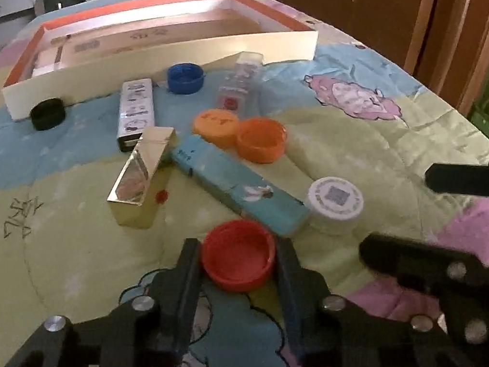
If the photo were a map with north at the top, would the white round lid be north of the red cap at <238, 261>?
yes
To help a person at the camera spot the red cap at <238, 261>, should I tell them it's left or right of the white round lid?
left
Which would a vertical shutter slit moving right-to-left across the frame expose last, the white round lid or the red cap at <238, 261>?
the red cap
